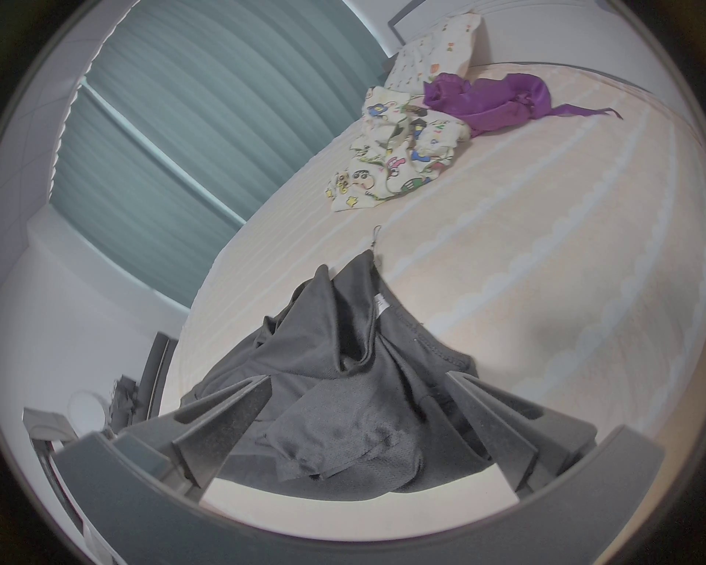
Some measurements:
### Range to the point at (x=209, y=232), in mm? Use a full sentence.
The point at (x=209, y=232) sits 1504 millimetres from the camera.

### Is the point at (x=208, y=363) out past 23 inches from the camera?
no

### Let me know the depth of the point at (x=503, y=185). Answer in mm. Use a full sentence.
The distance from the camera to the point at (x=503, y=185) is 165 millimetres.

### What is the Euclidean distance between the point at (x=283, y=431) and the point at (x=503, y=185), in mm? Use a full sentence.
Measured point to point, the point at (x=283, y=431) and the point at (x=503, y=185) are 346 millimetres apart.

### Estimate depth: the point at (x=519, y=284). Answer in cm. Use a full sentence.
Relative to the camera, the point at (x=519, y=284) sits at a depth of 11.7 centimetres.

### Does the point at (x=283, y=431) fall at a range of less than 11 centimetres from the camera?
no

